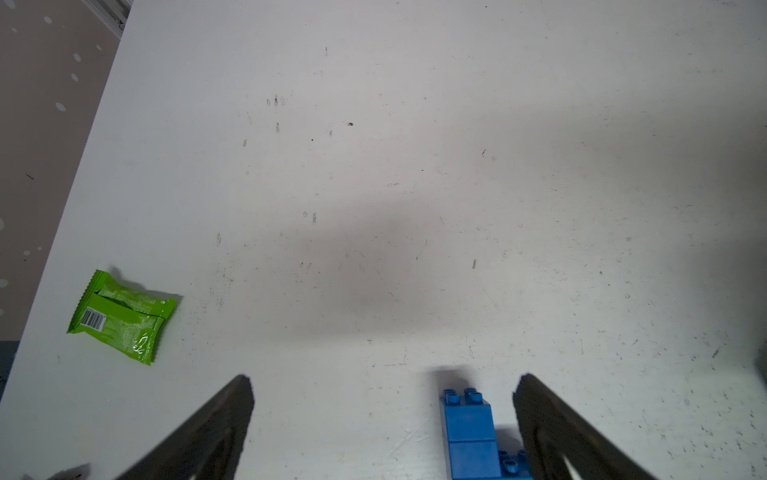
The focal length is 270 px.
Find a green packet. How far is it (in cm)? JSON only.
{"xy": [121, 315], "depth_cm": 23.7}
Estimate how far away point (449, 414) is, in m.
0.183
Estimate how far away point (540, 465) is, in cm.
8.2
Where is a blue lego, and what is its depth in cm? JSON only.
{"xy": [477, 461], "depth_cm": 17.3}
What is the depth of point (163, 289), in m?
0.258
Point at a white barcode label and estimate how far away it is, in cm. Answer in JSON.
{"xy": [94, 319], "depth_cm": 23.8}
